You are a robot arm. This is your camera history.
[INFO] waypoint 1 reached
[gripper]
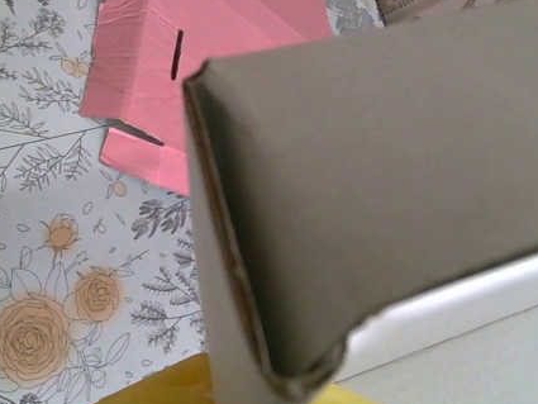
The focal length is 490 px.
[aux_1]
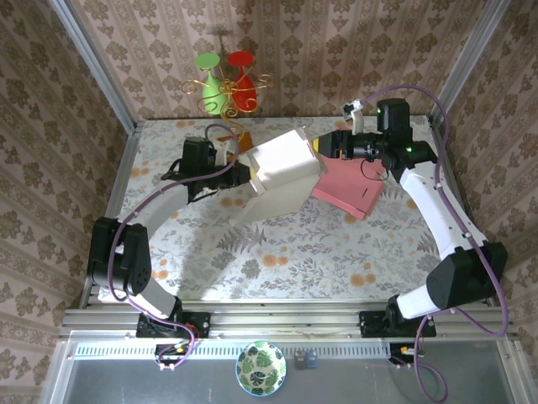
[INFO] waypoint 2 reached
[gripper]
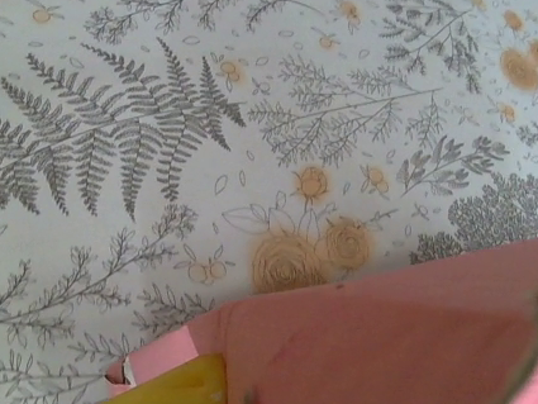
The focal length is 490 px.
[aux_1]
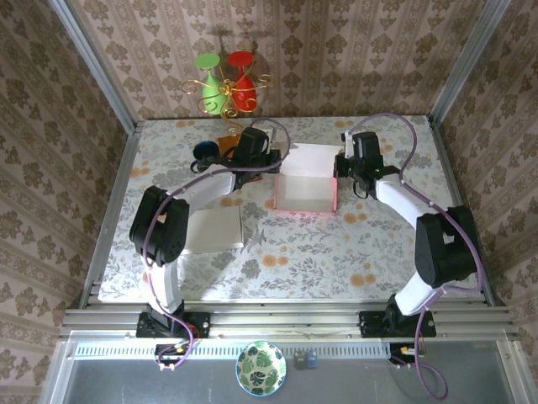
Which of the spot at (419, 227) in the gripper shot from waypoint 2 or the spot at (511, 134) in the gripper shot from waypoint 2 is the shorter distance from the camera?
The spot at (419, 227) in the gripper shot from waypoint 2.

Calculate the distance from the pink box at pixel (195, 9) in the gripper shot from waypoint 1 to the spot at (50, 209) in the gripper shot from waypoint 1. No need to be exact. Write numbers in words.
Eighteen centimetres.

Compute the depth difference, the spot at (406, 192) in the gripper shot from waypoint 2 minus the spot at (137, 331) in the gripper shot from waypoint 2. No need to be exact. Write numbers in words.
Ten centimetres.

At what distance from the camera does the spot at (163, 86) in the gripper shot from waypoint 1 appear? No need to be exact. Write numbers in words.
Thirty-one centimetres.

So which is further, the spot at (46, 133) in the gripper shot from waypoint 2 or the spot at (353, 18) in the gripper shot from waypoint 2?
The spot at (353, 18) in the gripper shot from waypoint 2.

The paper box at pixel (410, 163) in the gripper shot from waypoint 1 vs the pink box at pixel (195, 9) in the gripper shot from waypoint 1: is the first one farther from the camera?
No.

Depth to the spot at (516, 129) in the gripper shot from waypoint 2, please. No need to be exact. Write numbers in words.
Thirty-eight centimetres.

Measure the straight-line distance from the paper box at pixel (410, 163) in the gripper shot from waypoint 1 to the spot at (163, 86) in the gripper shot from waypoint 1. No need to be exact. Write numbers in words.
Twenty-seven centimetres.

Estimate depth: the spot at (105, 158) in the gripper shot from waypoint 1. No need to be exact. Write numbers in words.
Twenty-eight centimetres.

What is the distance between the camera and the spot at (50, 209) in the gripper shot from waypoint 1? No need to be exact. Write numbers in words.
Twenty-five centimetres.

